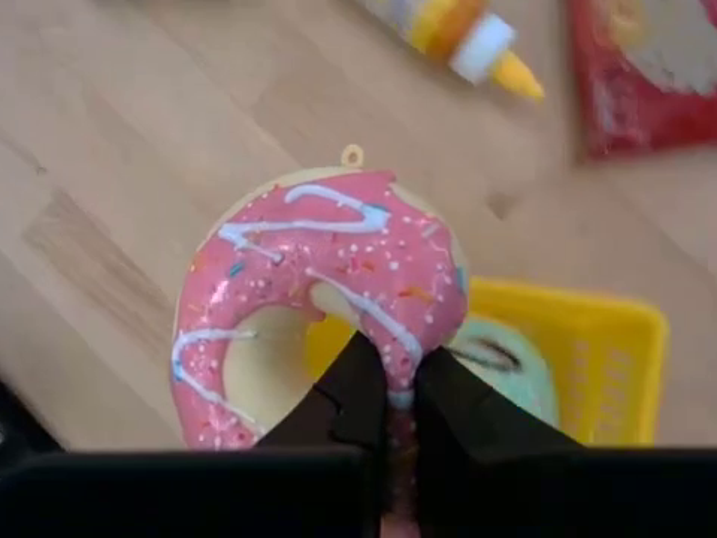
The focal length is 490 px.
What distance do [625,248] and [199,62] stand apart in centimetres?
22.6

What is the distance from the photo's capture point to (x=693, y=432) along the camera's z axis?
0.734 ft

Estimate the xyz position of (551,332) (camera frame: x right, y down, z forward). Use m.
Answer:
(0.082, 0.027, 0.207)

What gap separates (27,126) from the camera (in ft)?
0.812

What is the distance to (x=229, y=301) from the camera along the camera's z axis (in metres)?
0.101

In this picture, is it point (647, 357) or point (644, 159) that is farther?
point (644, 159)

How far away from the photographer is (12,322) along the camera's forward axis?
247 millimetres

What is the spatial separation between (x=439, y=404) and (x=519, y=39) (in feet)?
0.708

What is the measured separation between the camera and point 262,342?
106 millimetres

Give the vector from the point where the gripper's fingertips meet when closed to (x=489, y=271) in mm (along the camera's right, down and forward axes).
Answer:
(54, -17, 121)

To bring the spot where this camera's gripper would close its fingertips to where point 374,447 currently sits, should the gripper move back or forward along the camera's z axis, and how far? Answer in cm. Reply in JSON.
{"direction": "back", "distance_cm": 5.0}

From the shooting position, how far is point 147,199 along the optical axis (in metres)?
0.243

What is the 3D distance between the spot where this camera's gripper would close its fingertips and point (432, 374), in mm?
29

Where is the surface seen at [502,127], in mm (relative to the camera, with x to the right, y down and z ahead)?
(69, -67, 231)

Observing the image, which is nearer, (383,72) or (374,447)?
(374,447)

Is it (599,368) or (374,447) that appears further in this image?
(599,368)

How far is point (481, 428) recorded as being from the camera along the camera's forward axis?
0.209 feet

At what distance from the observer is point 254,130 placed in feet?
0.785

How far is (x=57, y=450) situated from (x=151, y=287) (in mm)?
98

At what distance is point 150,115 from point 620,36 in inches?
8.86

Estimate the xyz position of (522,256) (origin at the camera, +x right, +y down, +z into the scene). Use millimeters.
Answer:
(77, -6, 230)

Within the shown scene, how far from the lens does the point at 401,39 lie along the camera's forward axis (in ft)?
0.772

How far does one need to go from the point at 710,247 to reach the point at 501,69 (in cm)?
12.7

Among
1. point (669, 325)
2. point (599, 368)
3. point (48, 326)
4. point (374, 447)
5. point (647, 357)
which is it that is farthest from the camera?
point (48, 326)

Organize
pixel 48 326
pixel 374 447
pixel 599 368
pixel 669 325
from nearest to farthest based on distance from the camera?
pixel 374 447
pixel 599 368
pixel 669 325
pixel 48 326

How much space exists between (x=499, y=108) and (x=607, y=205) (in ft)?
0.223

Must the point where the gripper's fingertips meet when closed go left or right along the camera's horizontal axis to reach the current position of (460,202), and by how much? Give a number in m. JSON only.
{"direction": "right", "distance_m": 0.040}
